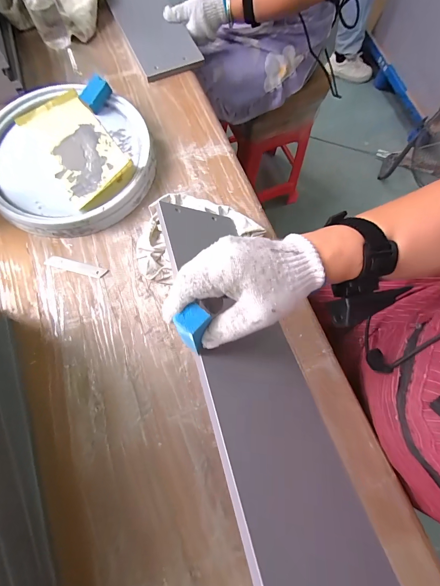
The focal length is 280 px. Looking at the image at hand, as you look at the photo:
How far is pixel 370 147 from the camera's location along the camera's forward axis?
63.50 inches

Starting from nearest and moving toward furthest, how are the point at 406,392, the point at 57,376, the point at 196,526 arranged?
the point at 406,392, the point at 196,526, the point at 57,376

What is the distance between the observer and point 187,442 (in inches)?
15.25

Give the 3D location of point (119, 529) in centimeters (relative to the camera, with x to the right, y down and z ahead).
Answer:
(-13.3, 31.4, 35.7)

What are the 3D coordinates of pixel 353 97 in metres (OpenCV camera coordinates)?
(0.782, -1.149, 1.699)

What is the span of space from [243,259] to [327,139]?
1751 millimetres

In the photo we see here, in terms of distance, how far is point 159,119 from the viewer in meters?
0.565

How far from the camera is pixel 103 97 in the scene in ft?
1.728

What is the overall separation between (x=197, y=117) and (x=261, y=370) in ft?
1.690

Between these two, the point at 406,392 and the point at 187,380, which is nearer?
the point at 406,392

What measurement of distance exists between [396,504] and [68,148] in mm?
762

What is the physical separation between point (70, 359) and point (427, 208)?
1.585ft

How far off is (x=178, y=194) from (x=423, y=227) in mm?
354

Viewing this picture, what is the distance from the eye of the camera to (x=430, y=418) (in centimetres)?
29.2

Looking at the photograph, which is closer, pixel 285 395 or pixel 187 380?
pixel 285 395

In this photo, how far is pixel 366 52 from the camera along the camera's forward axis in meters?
1.767

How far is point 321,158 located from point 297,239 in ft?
5.130

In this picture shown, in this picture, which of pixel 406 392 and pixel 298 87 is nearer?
pixel 406 392

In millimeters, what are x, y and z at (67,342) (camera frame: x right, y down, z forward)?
(-237, 76, 422)

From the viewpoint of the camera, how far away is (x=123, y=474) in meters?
0.375

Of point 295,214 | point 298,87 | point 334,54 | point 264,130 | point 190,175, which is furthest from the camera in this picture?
point 334,54

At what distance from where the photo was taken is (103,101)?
0.532 m

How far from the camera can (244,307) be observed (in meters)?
0.238
